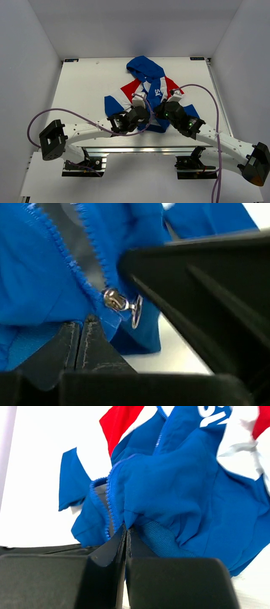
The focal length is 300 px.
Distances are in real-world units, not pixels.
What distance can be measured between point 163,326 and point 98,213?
0.225 metres

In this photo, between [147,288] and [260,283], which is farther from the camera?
[147,288]

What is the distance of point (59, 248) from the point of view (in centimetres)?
13.8

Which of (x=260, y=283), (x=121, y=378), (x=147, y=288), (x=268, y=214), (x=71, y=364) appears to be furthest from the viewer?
(x=268, y=214)

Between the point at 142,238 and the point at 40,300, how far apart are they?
62mm

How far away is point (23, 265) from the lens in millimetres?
141

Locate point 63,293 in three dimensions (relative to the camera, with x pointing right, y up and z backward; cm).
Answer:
(-3.4, 0.5, -13.9)

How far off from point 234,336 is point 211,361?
14 mm

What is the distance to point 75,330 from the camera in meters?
0.118

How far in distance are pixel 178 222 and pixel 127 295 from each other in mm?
201

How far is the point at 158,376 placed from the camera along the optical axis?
0.035 meters

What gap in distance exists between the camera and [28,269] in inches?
5.51

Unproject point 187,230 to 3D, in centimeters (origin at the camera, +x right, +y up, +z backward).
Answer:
(5.7, 8.1, -33.7)

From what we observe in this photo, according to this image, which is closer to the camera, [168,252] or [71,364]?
[71,364]

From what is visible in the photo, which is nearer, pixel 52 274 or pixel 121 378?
pixel 121 378

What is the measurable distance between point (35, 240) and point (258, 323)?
10.3cm

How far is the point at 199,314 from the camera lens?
0.452ft

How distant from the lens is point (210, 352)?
5.35 inches

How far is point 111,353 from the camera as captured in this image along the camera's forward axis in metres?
0.095

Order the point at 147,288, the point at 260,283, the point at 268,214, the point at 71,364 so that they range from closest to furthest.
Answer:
the point at 71,364 < the point at 260,283 < the point at 147,288 < the point at 268,214

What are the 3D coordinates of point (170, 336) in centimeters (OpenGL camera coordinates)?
(3.9, -3.6, -35.4)

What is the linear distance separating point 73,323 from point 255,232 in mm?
81

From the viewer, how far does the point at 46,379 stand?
71 mm
